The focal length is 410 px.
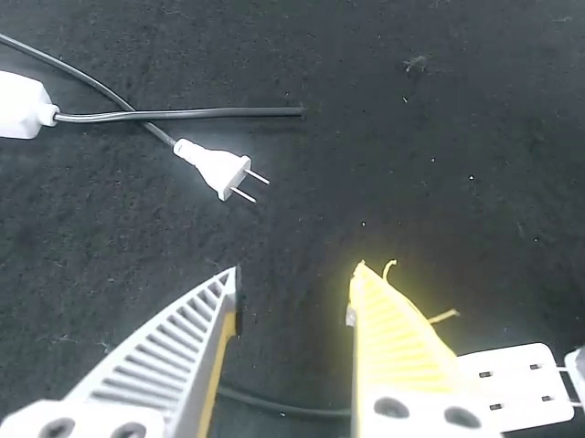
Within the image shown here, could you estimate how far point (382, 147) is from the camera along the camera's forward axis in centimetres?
24.7

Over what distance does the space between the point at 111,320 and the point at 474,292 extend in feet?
0.569

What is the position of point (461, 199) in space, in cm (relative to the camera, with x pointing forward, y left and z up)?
(23.1, -10.0, 0.7)

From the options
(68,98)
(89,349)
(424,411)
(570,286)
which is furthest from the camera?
(68,98)

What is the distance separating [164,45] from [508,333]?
26.6cm

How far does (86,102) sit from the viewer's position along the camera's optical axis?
253 mm

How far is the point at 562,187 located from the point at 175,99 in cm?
23.4

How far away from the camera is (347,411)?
17.6cm

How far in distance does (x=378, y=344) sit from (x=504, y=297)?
140mm

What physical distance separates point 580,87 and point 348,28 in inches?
6.42

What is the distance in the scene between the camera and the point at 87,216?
0.708ft

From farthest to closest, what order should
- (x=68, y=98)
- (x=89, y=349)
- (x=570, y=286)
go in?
(x=68, y=98) → (x=570, y=286) → (x=89, y=349)

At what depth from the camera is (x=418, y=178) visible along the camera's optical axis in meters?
0.237

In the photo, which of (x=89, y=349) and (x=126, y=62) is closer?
(x=89, y=349)

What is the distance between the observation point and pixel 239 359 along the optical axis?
0.184 m

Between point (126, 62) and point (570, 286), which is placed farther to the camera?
point (126, 62)

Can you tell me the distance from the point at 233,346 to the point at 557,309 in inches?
6.17

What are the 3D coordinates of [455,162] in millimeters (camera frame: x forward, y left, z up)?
(244, -102, 29)

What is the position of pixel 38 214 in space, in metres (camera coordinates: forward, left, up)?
(0.215, 0.125, -0.002)

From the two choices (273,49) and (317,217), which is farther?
(273,49)

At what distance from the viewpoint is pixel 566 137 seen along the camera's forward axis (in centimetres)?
25.8

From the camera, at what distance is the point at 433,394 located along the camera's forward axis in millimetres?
77

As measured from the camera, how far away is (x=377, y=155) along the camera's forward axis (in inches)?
9.61
